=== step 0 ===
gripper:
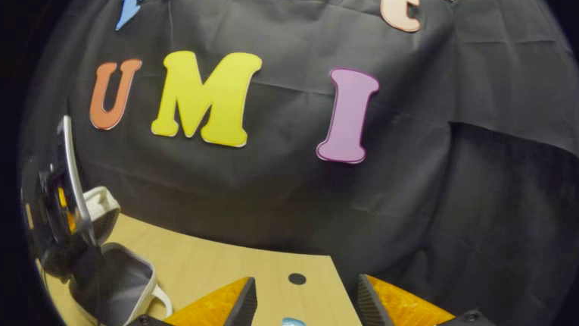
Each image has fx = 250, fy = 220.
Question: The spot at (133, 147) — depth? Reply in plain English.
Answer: The estimated depth of the spot at (133, 147) from the camera is 68.2 cm.

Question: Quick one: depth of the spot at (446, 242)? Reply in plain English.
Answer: The depth of the spot at (446, 242) is 71.1 cm.

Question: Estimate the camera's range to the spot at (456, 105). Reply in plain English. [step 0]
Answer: The estimated depth of the spot at (456, 105) from the camera is 74.5 cm.

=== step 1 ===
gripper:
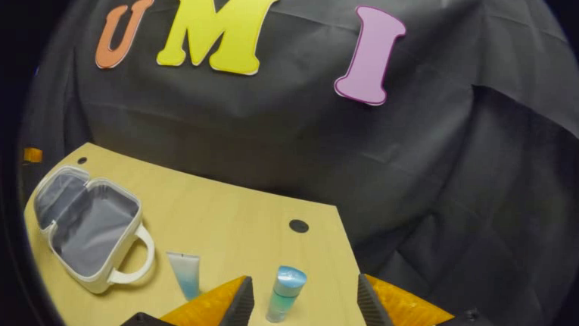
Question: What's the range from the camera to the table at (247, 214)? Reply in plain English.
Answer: Looking through the camera, the table at (247, 214) is about 60.9 cm away.

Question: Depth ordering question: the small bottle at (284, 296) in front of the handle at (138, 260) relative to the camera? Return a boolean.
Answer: true

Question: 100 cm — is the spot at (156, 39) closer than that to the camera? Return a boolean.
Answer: true

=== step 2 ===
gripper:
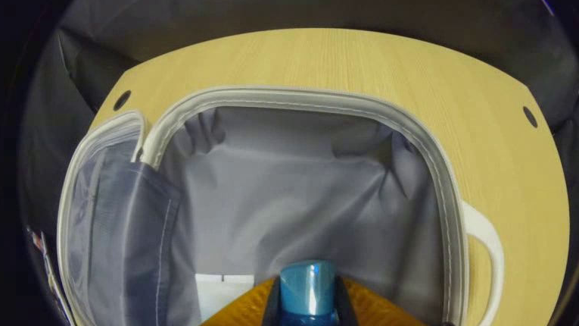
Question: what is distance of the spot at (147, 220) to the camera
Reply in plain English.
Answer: The camera sees the spot at (147, 220) at a depth of 14.2 cm.

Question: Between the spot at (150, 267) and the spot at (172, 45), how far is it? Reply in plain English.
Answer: A straight line from the spot at (172, 45) to the spot at (150, 267) would be 49.6 cm long.

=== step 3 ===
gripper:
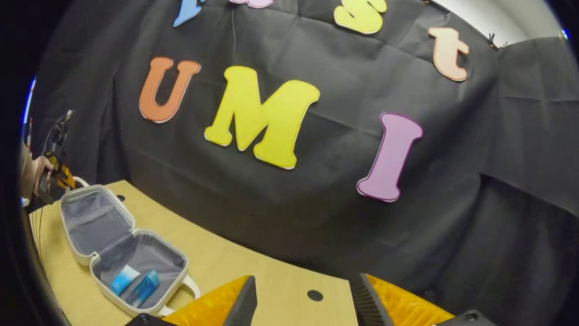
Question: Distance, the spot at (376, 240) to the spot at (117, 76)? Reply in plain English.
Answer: distance from the spot at (376, 240) to the spot at (117, 76) is roughly 138.2 cm

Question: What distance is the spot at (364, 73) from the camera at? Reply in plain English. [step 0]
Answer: The spot at (364, 73) is at a depth of 68.2 cm.

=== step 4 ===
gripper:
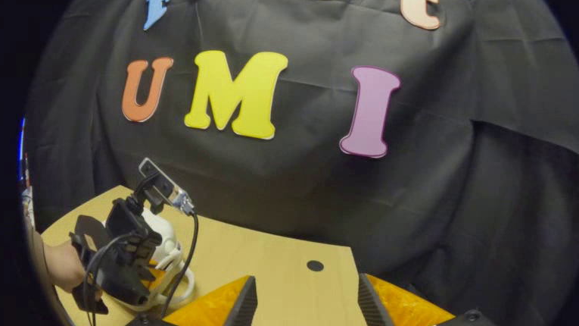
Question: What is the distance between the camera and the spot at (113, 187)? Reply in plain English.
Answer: Along the camera's viewing axis, the spot at (113, 187) is 92.1 cm out.

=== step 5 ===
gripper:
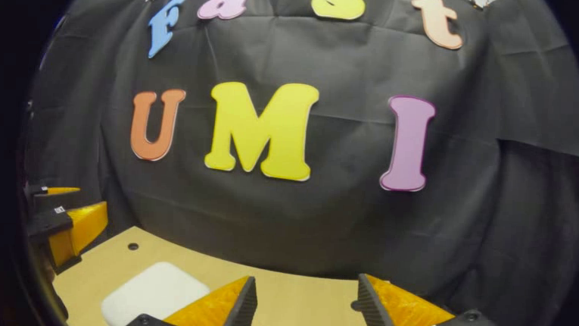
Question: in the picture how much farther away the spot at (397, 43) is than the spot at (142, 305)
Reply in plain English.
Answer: Subtracting the depth of the spot at (142, 305) from that of the spot at (397, 43) gives 18.9 cm.

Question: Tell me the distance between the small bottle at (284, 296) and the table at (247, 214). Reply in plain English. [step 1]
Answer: The segment joining the small bottle at (284, 296) and the table at (247, 214) has a length of 34.4 cm.

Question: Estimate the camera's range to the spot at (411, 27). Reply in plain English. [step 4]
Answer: Measured from the camera, the spot at (411, 27) is 64.2 cm away.

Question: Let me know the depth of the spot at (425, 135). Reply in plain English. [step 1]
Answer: The camera sees the spot at (425, 135) at a depth of 68.1 cm.

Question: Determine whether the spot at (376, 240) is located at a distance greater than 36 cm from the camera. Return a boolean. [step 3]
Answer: true

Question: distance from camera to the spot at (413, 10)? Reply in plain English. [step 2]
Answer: The depth of the spot at (413, 10) is 28.1 cm.

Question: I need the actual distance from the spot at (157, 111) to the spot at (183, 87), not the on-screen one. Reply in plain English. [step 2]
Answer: Measured point to point, the spot at (157, 111) and the spot at (183, 87) are 5.8 cm apart.

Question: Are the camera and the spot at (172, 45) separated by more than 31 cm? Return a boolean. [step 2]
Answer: true

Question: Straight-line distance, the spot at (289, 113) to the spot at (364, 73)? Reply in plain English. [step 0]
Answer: Measured point to point, the spot at (289, 113) and the spot at (364, 73) are 28.3 cm apart.

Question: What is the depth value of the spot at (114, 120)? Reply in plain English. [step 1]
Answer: The estimated depth of the spot at (114, 120) from the camera is 64.1 cm.

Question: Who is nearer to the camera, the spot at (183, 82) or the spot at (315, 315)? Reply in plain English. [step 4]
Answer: Comparing the spot at (183, 82) with the spot at (315, 315), the nearer to the camera is the spot at (315, 315).

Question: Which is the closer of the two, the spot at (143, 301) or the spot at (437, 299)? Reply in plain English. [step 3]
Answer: Depth-wise, of the spot at (143, 301) and the spot at (437, 299), the nearer is the spot at (143, 301).

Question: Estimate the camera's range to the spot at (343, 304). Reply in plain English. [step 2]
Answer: The spot at (343, 304) sits 10.3 cm from the camera.

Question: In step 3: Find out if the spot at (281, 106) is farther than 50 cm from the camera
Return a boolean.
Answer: true

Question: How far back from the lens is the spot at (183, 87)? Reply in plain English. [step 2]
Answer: Along the camera's viewing axis, the spot at (183, 87) is 33.8 cm out.

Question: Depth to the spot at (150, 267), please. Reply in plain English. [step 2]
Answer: From where the picture was taken, the spot at (150, 267) is about 13.3 cm away.

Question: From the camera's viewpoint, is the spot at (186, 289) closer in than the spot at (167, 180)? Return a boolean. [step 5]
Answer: true

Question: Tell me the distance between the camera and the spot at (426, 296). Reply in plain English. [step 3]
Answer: Along the camera's viewing axis, the spot at (426, 296) is 73.4 cm out.

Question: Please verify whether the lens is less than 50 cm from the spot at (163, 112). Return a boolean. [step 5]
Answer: false

